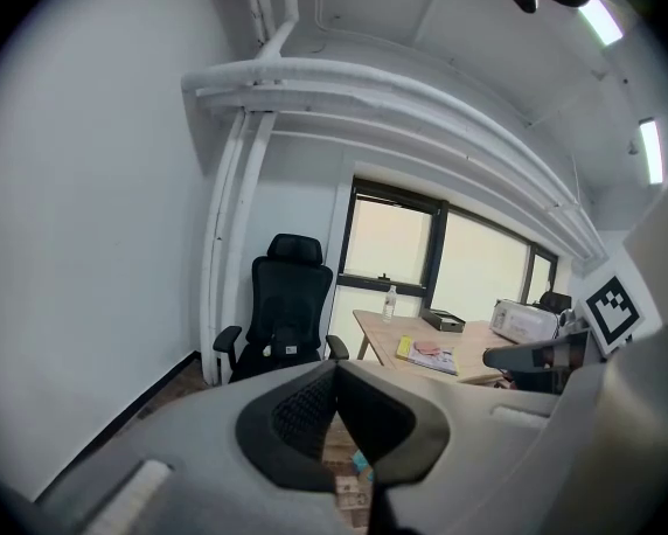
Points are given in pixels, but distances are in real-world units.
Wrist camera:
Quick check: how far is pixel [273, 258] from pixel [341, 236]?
The direct distance between pixel [273, 258] and pixel [341, 236] works out to 47.8 cm.
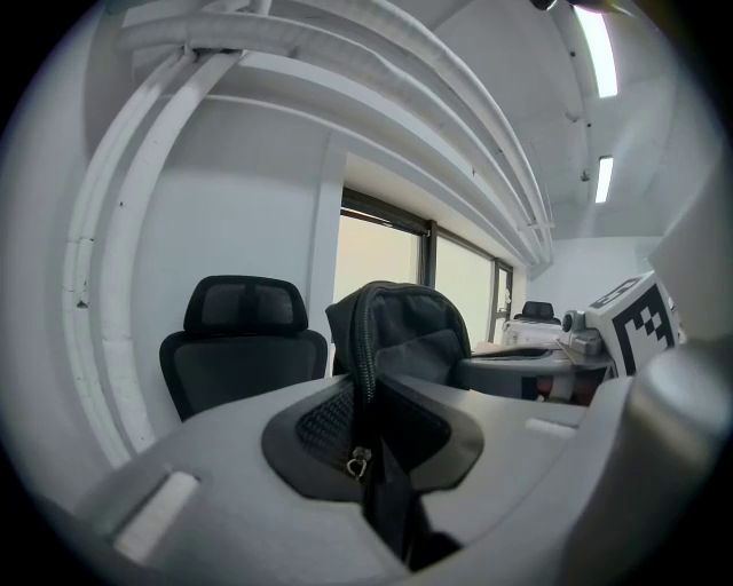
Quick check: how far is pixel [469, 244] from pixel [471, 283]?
The direct distance between pixel [469, 244] and pixel [471, 283] works out to 47.4 cm.
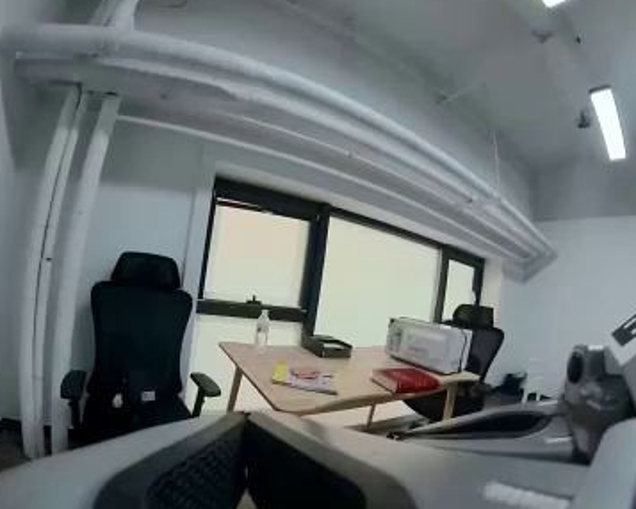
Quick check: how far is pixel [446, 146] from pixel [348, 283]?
The direct distance between pixel [446, 146] and pixel [348, 283] works out to 165.2 cm.
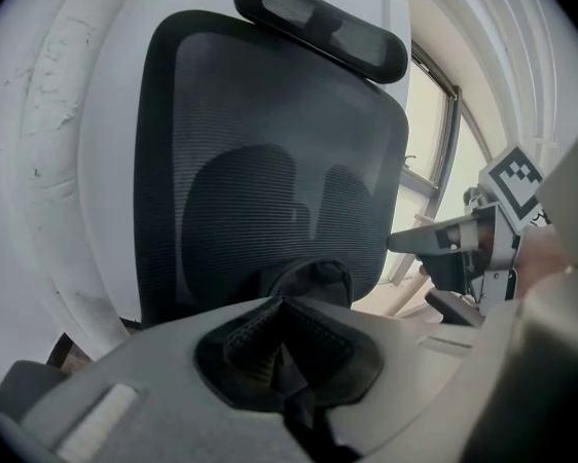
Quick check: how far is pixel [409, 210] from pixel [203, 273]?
The direct distance between pixel [409, 210] and pixel [203, 273] works out to 123.8 cm.
